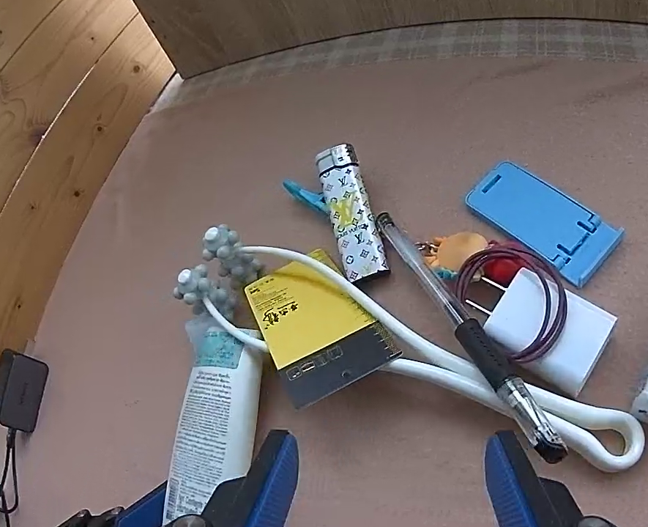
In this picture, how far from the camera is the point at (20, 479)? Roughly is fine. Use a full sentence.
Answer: The depth of the point at (20, 479) is 33 centimetres.
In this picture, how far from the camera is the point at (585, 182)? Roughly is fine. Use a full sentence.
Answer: The depth of the point at (585, 182) is 20 centimetres.
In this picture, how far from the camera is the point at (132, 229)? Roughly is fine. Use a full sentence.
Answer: The depth of the point at (132, 229) is 38 centimetres.
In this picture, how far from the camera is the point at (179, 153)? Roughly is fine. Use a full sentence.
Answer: The depth of the point at (179, 153) is 41 centimetres.
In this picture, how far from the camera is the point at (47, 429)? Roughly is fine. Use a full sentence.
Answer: The depth of the point at (47, 429) is 33 centimetres.
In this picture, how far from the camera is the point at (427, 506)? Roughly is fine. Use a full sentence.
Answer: The depth of the point at (427, 506) is 17 centimetres.
